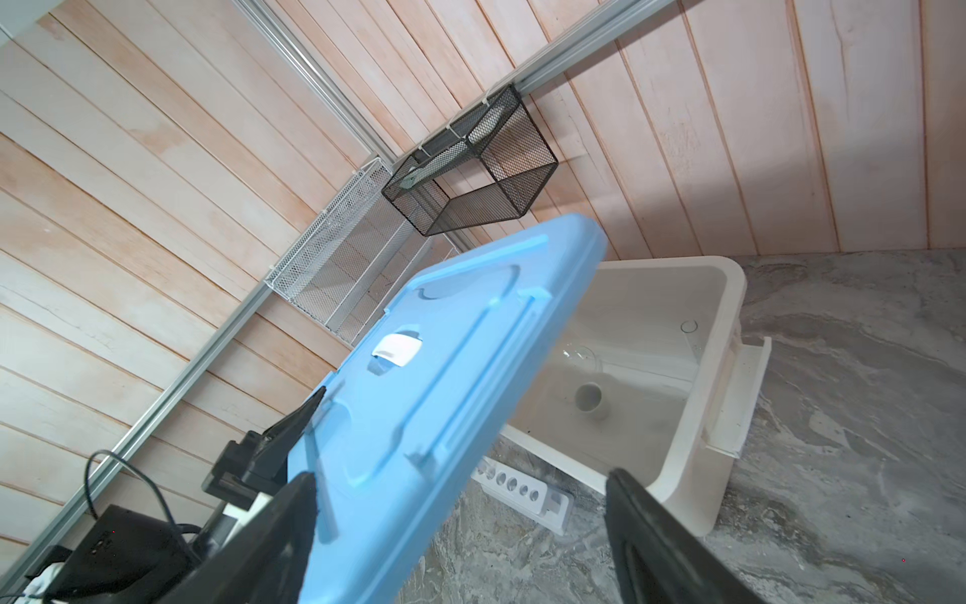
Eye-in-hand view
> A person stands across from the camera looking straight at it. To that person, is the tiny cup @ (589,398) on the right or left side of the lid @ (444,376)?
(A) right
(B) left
B
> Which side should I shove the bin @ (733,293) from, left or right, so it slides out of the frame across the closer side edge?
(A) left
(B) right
A
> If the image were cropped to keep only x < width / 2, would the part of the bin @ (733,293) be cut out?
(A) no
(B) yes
B
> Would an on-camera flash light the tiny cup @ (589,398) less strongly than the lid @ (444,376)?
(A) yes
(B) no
A
